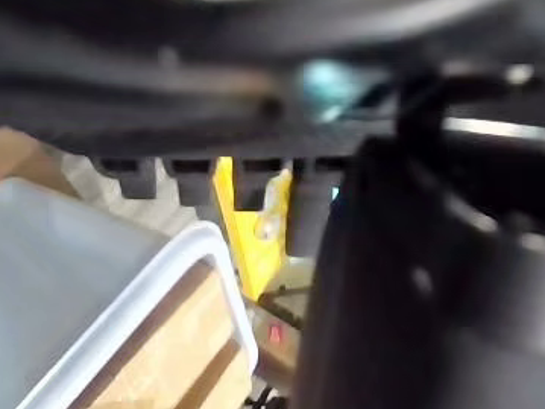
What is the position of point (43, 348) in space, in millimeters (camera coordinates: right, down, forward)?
(-193, 122, 365)

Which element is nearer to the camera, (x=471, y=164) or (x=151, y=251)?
(x=471, y=164)

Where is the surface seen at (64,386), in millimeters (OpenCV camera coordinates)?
(-164, 144, 341)

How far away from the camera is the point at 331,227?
0.070 m

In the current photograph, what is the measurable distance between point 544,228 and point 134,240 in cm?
41.1

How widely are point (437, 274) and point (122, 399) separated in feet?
1.439

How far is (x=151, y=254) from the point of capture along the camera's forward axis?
1.337ft

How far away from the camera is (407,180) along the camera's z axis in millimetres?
53

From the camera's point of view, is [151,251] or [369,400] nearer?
[369,400]

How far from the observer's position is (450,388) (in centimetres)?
4.8

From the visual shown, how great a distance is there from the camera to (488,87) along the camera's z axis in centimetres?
5.5

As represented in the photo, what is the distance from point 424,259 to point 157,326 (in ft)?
1.340

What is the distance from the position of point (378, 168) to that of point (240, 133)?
0.020 meters

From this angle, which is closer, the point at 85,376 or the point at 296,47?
the point at 296,47

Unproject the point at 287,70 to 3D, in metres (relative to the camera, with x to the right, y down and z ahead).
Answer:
(0.002, -0.015, 0.051)

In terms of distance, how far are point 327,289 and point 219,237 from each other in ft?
1.302

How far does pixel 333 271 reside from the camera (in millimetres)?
66

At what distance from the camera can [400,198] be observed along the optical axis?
54 mm

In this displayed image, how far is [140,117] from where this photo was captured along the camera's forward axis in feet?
0.191

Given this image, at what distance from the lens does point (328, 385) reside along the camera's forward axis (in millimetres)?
65
